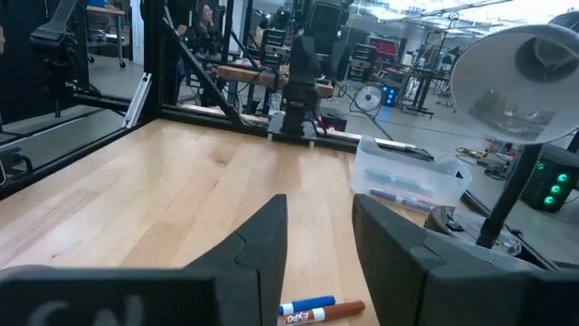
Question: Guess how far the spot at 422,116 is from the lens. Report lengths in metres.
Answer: 3.901

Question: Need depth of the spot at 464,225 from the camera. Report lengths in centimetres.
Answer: 43.2

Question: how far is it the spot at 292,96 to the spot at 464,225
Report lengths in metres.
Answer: 0.442

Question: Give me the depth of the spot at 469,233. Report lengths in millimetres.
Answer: 415

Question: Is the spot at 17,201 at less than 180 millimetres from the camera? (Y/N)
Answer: N

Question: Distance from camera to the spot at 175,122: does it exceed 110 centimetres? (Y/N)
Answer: N

